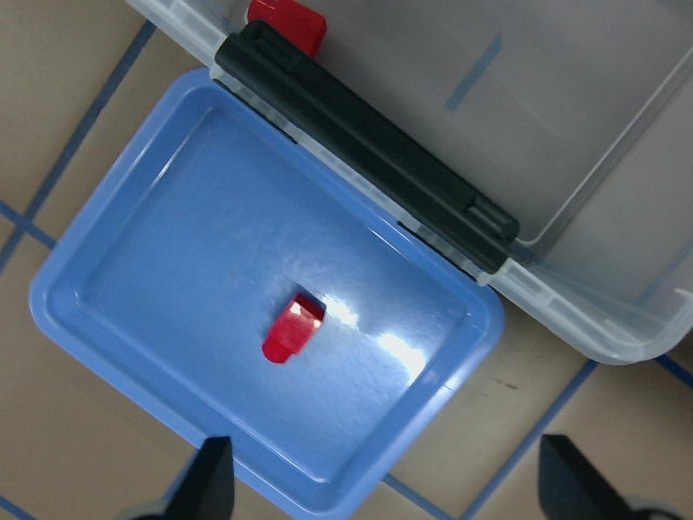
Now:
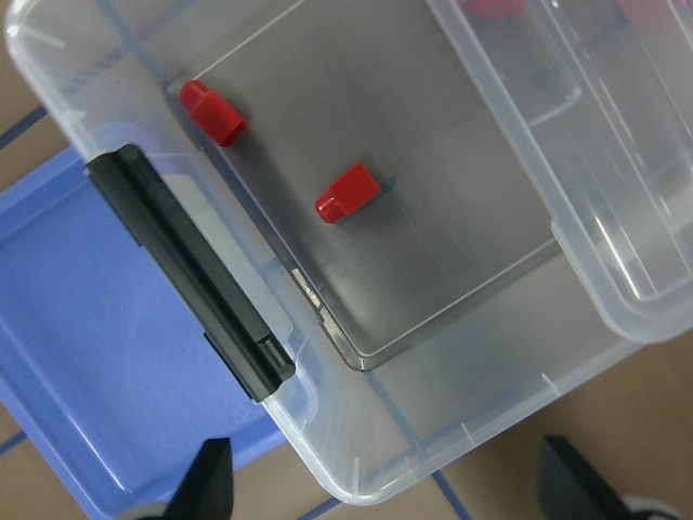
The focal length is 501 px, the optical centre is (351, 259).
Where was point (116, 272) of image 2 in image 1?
[235, 245]
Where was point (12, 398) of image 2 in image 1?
[172, 414]
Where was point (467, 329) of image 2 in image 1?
[635, 177]
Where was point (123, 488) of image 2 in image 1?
[318, 479]
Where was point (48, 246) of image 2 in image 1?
[156, 242]
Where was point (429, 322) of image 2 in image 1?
[590, 183]
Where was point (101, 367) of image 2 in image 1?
[251, 354]
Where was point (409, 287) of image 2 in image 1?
[556, 151]
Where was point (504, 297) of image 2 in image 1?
[664, 126]
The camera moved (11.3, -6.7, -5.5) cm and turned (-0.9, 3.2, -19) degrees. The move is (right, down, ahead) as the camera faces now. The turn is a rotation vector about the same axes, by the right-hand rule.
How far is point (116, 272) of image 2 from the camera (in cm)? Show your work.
In image 1: (235, 245)
Lens distortion: small
Corrected for the turn = (235, 245) rotated by (0.9, -3.2, 19) degrees = (218, 195)
Parallax in x = 218 - 116 = 102 px
Pixels from centre = 218 - 351 = -133 px
Depth = (focal length * move right - pixels from centre * move ahead) / parallax = (501 * 11.3 - (-133) * (-5.5)) / 102 = (5661.3 - 731.5) / 102 = 4929.8 / 102 = 48.3 cm
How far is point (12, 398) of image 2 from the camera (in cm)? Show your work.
In image 1: (172, 414)
Lens distortion: small
Corrected for the turn = (172, 414) rotated by (0.9, -3.2, 19) degrees = (100, 337)
Parallax in x = 100 - 12 = 88 px
Pixels from centre = 100 - 351 = -251 px
Depth = (focal length * move right - pixels from centre * move ahead) / parallax = (501 * 11.3 - (-251) * (-5.5)) / 88 = (5661.3 - 1380.5) / 88 = 4280.8 / 88 = 48.6 cm
